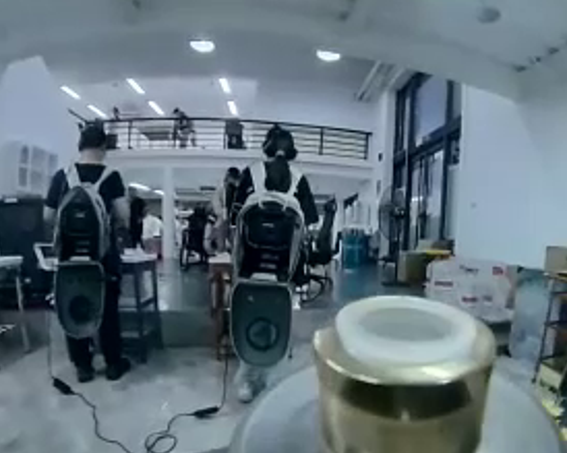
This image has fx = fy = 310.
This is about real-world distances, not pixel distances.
Q1. The spot at pixel <183, 377> from the spot at pixel <176, 365>, distance?
A1. ~0.22 metres

Q2. Depth reading at the spot at pixel <183, 377>?
A2. ~1.94 metres

Q3. What's the camera's distance to the spot at pixel <176, 365>?
A3. ~2.14 metres

Q4. Distance of the spot at pixel <561, 145> from the lens?
A4. ~2.10 metres

Q5. Hey, which is nearer the camera, the spot at pixel <435, 3> or the spot at pixel <532, 305>?
A5. the spot at pixel <532, 305>

Q6. Depth of the spot at pixel <307, 323> from the viewer?
A6. ~2.60 metres

Q7. Does the spot at pixel <503, 234> fall at a range of less than 4 metres from the camera? Answer yes or no.
A7. yes

Q8. How much distance lies between the spot at pixel <307, 323> and the spot at pixel <435, 3>, point to point?
A8. ~2.83 metres

